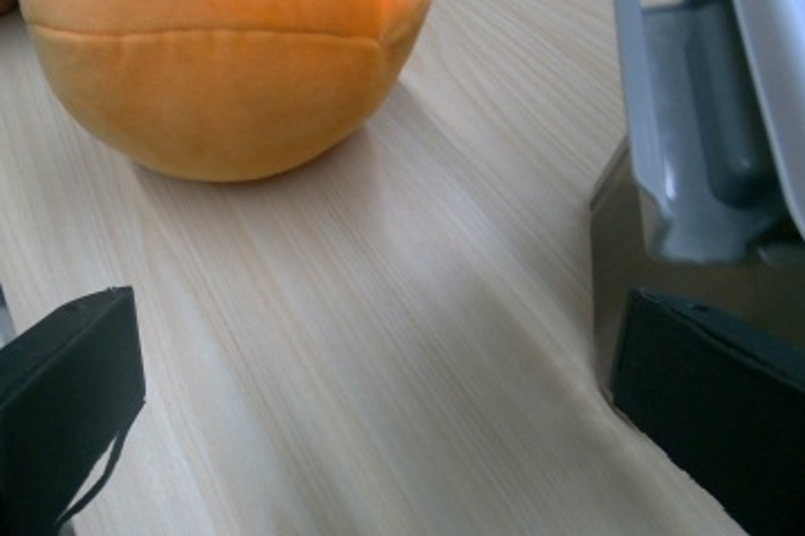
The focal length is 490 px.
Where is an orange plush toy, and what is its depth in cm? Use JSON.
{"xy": [220, 86], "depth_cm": 16.8}
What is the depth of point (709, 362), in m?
0.068
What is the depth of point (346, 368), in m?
0.198
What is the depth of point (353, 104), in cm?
19.2
